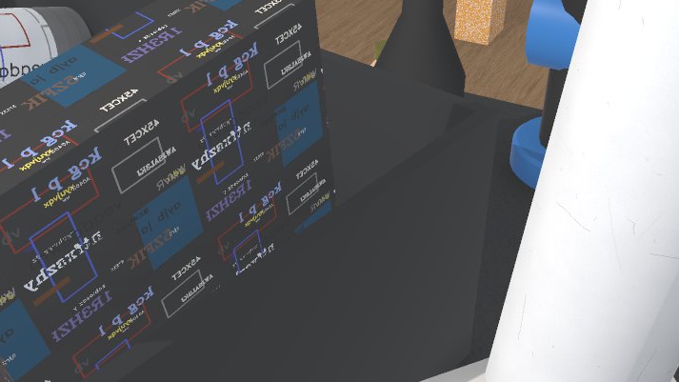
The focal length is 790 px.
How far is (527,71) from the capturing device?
2.67 meters

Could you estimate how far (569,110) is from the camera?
0.939 feet

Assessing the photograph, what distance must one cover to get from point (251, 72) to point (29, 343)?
0.15 metres

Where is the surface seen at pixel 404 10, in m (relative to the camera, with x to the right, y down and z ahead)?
(0.050, -0.138, 0.599)

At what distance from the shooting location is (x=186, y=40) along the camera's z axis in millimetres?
361

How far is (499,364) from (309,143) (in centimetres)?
15.6

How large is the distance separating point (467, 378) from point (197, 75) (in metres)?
0.21

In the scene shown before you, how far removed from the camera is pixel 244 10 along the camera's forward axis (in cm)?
37.6

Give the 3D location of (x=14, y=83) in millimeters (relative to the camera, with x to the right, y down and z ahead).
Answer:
(-141, -47, 346)

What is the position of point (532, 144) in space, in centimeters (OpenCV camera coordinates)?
(20.8, -5.0, 83.9)

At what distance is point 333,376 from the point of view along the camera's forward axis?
46.1 centimetres

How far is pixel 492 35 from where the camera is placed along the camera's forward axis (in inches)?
113.35

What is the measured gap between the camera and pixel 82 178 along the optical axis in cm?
32.3

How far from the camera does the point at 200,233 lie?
39.7 centimetres

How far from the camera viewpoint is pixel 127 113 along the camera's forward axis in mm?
326
